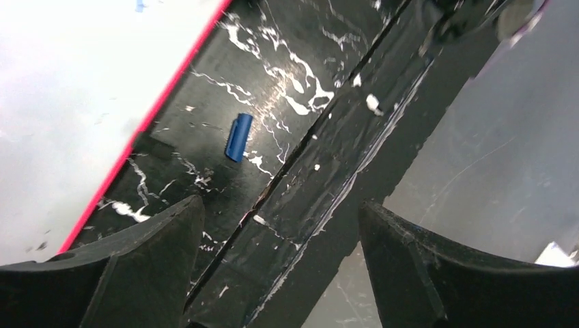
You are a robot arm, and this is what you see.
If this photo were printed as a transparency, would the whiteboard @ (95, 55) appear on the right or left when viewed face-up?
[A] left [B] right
A
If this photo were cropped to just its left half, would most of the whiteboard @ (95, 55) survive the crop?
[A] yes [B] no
A
